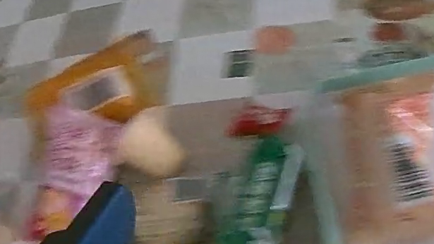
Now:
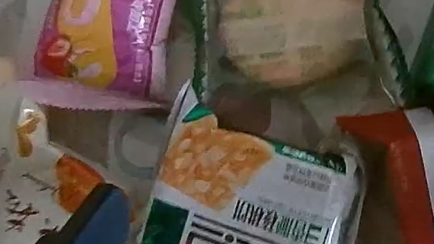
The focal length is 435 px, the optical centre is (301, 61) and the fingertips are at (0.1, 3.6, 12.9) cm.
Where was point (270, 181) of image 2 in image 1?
out of view
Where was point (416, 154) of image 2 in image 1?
out of view
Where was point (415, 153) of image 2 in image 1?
out of view
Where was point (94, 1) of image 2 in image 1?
[59, 201]
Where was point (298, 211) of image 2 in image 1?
out of view
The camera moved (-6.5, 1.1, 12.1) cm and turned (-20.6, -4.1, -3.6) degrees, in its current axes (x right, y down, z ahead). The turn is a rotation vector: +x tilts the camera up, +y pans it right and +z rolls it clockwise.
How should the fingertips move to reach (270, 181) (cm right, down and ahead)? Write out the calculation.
Same point in image 1: out of view, so can't triangulate
Estimated depth ≈ 12.3 cm
Right of the camera = (x - centre x) × depth / focal length = (270 - 301) × 12.3 / 435 = -0.9 cm
Down from the camera = (y - centre y) × depth / focal length = (181 - 61) × 12.3 / 435 = 3.4 cm
Offset = (right, down, depth) - fingertips = (-0.9, 3.4, 12.3) - (0.1, 3.6, 12.9) = (-1.0, -0.2, -0.6) cm
Would closing now pinch that exact spot? yes
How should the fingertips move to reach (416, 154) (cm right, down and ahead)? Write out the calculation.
Same point in image 1: out of view, so can't triangulate
Estimated depth ≈ 11.7 cm
Right of the camera = (x - centre x) × depth / focal length = (416 - 301) × 11.7 / 435 = 3.1 cm
Down from the camera = (y - centre y) × depth / focal length = (154 - 61) × 11.7 / 435 = 2.5 cm
Offset = (right, down, depth) - fingertips = (3.1, 2.5, 11.7) - (0.1, 3.6, 12.9) = (3.0, -1.1, -1.2) cm
Would closing now pinch that exact spot? maybe
